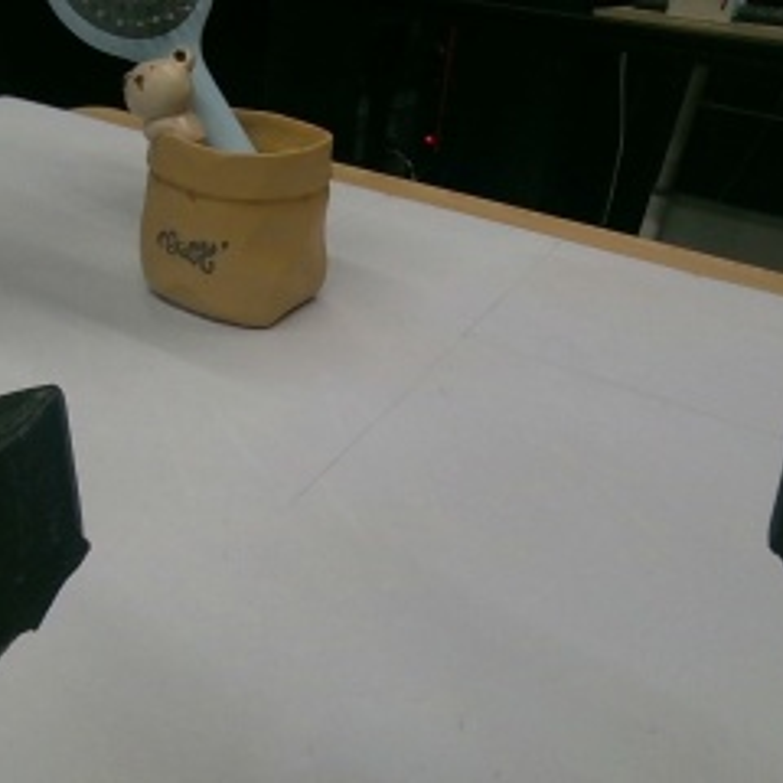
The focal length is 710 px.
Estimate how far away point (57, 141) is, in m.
0.530
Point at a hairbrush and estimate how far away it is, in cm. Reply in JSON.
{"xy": [119, 34], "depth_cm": 29.3}
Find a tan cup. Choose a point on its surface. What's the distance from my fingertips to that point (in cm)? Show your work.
Where the fingertips would meet: pixel (420, 432), depth ≈ 11.2 cm
Tan cup: pixel (233, 236), depth ≈ 28.9 cm
Forward = object depth - fingertip depth = 28.9 - 11.2 = 17.7 cm
Right of the fingertips ≈ -6.2 cm
Down from the fingertips ≈ -6.9 cm
Distance = sqrt(forward^2 + right^2 + down^2) = sqrt(17.7^2 + (-6.2)^2 + (-6.9)^2) = 20.0 cm
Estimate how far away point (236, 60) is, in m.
1.419
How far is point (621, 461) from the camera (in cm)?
25.1
